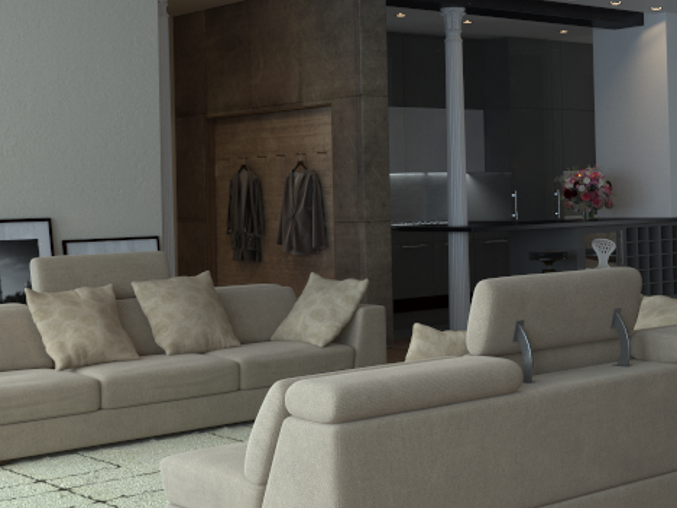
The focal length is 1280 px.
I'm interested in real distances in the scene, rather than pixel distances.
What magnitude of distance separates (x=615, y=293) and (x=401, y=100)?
31.0ft

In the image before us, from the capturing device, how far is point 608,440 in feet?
14.3

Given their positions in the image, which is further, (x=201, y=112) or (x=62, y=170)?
(x=201, y=112)

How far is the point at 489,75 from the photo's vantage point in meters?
14.5

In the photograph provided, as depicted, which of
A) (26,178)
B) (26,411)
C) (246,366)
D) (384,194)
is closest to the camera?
(26,411)

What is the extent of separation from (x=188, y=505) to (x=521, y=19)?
8.68 m

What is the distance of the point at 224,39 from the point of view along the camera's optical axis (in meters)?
11.8

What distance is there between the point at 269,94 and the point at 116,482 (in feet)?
19.6

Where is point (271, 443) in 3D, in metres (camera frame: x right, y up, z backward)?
(-0.20, -0.56, -3.93)

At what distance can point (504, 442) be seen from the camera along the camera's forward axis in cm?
406

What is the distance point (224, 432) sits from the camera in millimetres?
6855

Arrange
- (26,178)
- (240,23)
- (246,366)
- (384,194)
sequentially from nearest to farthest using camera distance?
(246,366), (26,178), (384,194), (240,23)

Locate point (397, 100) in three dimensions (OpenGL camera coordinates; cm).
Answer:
(63, 166, -1386)

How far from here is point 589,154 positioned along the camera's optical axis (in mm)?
15105

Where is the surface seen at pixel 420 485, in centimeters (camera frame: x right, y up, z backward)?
(25, -68, -385)

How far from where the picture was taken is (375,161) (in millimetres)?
10281

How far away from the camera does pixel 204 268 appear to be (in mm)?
12210

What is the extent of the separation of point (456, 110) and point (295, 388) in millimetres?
7810

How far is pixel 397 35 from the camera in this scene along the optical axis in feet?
45.4

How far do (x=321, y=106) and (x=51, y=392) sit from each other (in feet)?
16.1

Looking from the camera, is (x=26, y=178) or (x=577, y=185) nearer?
(x=26, y=178)

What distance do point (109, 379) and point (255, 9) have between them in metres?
5.57

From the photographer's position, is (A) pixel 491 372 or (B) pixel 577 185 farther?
(B) pixel 577 185
